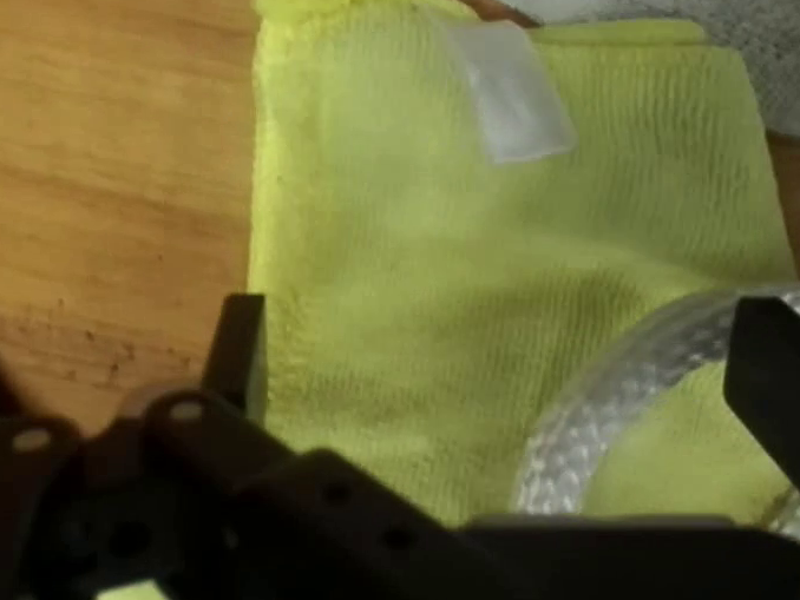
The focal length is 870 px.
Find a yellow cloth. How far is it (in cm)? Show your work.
Pixel: (457, 274)
Edge pixels: (251, 243), (789, 257)
Span in pixels = sqrt((789 - 251)**2 + (257 - 243)**2) = 538 px
True span ~ 11.8 cm
Depth = focal length * true span / span in pixels = 870 * 11.8 / 538 = 19.1 cm
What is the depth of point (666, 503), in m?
0.202
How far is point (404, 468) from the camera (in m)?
0.206
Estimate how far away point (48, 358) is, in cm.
26.2
